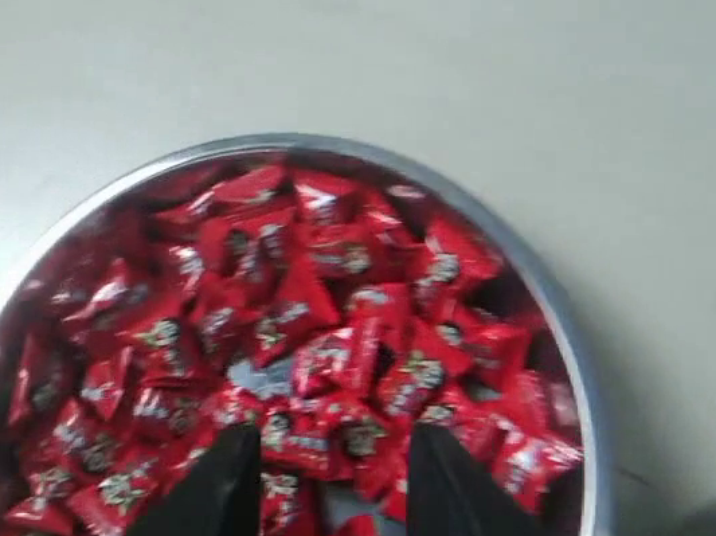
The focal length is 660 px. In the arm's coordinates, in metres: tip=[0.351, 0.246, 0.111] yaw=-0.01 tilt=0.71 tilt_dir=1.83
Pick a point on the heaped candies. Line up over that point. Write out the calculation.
Heaped candies: at (316, 337)
Going straight down, the gripper lands at: (410, 496)
Gap right in the picture ≈ -0.034 m
Gap up in the picture ≈ 0.058 m
Picture right, in the arm's axes = (cos(yaw), sin(yaw)) = (cos(-0.01), sin(-0.01)) = (1.000, -0.010)
Picture up, in the arm's axes = (-sin(yaw), cos(yaw)) = (0.010, 1.000)
Move = gap right × picture right + gap up × picture up = -0.034 × (1.000, -0.010) + 0.058 × (0.010, 1.000) = (-0.033, 0.058) m
New position = tip + move = (0.351, 0.246) + (-0.033, 0.058) = (0.318, 0.304) m
Distance to move = √((-0.033)² + 0.058²) = 0.067 m
Already lined up (within 0.02 m)? 0.067 ≥ 0.02, so no
